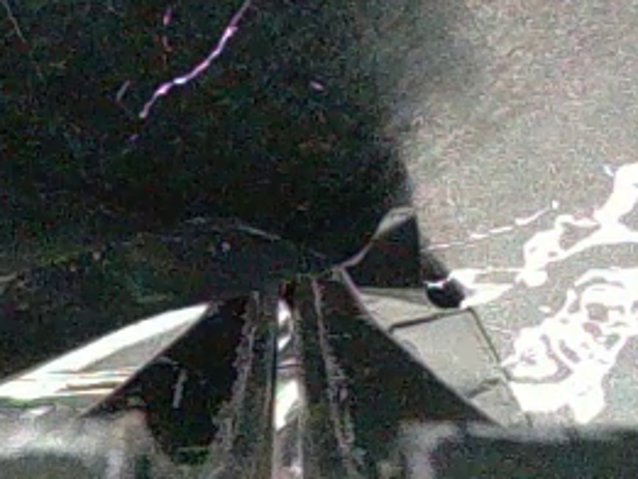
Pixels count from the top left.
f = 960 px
Question: How far back from the lens is the spot at (x=617, y=6) in cm?
Answer: 12.5

Question: From this vantage point, how far off is the spot at (x=231, y=150) in cm?
Answer: 13.9

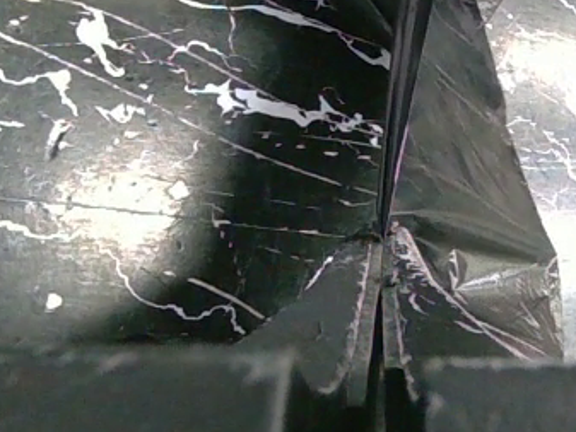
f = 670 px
Question: How far back from the lens is the spot at (x=358, y=108) in cm?
Answer: 25.2

Question: From this vantage point, how far off is the spot at (x=313, y=229) in cm?
Answer: 24.1

